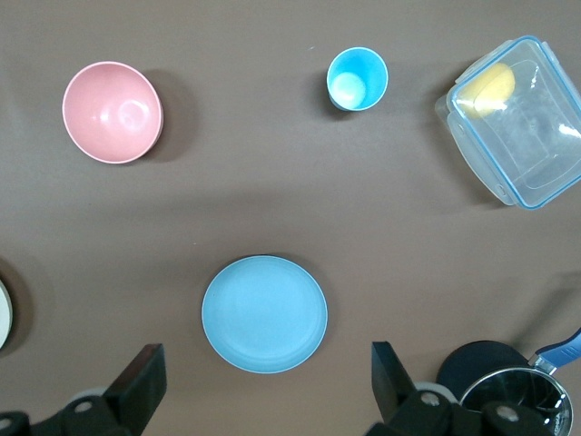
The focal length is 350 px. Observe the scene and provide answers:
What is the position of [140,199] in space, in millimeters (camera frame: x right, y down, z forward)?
(-242, -32, 556)

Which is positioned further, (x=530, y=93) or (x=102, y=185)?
(x=102, y=185)

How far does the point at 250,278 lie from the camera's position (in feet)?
1.877

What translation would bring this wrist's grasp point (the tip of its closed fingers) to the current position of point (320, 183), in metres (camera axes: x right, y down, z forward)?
(0.053, -0.117, 0.387)

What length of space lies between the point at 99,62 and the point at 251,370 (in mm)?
538

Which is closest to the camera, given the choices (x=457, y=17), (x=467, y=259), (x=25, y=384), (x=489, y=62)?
(x=489, y=62)

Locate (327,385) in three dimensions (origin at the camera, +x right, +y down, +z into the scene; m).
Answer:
(0.060, 0.289, 0.608)

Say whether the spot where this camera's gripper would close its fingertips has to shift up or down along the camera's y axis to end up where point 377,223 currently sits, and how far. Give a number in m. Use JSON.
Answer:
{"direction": "up", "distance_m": 0.053}

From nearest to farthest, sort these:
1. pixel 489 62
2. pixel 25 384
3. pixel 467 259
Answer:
pixel 489 62
pixel 467 259
pixel 25 384

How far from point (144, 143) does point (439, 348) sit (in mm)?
582

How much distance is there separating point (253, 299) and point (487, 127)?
0.431 meters

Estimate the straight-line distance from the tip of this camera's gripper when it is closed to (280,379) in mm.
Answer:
494

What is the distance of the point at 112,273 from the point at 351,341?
16.36 inches

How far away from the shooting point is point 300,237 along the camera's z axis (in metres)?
0.565

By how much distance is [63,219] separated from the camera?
0.562m

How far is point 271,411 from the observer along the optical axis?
61.7cm

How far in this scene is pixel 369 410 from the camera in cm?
61.5

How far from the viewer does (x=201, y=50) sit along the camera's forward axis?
0.519 metres

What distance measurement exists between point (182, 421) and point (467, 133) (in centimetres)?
65.7

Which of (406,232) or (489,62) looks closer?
(489,62)

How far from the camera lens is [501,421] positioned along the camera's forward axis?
92 millimetres

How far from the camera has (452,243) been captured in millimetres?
566

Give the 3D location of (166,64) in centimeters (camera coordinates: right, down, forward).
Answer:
(-18.9, -23.1, 52.2)

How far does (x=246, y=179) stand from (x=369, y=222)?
0.680 feet

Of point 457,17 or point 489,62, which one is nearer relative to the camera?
point 489,62

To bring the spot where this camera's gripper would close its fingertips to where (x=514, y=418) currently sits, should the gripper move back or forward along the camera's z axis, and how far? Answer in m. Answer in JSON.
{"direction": "back", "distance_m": 0.072}

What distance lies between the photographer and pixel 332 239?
56.5 cm
